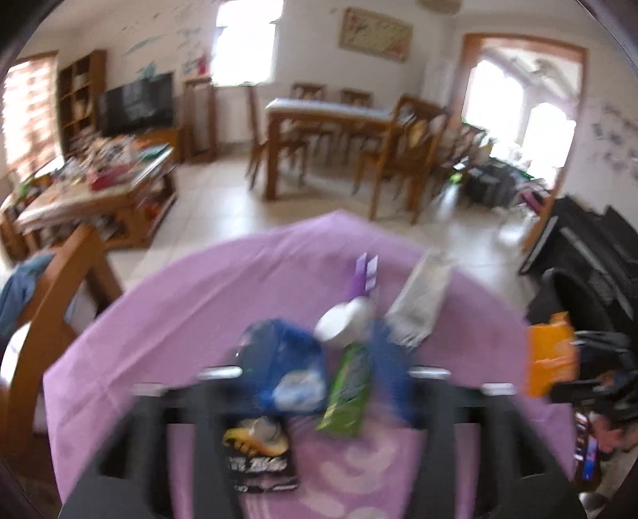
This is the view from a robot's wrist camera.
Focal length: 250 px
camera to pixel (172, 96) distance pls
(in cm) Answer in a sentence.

The distance between the lens and pixel (172, 96) is 199.9 centimetres.

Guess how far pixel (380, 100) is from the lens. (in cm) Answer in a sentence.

Pixel (380, 100) sits 269.8 centimetres from the camera.

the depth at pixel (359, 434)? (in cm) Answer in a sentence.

Pixel (359, 434) lies at roughly 16.1 centimetres from the camera.

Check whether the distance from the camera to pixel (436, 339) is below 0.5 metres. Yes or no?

yes

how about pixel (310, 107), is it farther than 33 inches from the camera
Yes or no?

yes

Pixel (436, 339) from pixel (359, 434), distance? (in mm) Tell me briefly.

Straight-line distance, pixel (436, 339) to pixel (359, 434): 133 millimetres.

